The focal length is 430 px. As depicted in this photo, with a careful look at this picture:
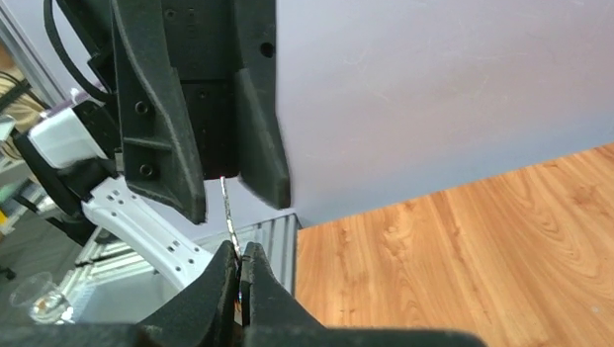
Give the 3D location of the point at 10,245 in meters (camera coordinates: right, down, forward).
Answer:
(-2.528, 0.610, 3.332)

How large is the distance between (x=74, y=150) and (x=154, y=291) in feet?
1.423

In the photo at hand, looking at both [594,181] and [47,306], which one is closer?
[594,181]

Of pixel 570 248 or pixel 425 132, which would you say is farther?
pixel 425 132

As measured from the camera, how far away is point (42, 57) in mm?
682

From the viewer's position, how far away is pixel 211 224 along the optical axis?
2.816 feet

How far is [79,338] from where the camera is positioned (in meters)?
0.031

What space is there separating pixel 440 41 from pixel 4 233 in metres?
4.170

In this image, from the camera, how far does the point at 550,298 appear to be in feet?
1.712

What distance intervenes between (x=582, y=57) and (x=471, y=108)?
16.3 cm

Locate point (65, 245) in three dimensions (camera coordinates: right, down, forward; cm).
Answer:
(-176.9, 52.6, 291.7)

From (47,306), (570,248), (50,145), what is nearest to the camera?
(50,145)

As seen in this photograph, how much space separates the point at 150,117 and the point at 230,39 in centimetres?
5.5

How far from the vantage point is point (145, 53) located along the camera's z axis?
0.570ft

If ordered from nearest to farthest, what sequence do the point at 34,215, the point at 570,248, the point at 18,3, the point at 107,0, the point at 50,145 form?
1. the point at 107,0
2. the point at 50,145
3. the point at 570,248
4. the point at 18,3
5. the point at 34,215

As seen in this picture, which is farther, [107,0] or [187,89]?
[107,0]

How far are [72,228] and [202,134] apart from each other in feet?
5.195

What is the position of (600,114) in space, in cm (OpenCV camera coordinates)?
(46.1, -9.2, 72.9)

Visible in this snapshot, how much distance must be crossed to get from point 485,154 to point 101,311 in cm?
78.0

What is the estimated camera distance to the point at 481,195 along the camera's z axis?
71.1 cm

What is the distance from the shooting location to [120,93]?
188 millimetres

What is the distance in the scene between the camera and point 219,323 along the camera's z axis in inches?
2.99

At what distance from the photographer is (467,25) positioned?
2.171 ft
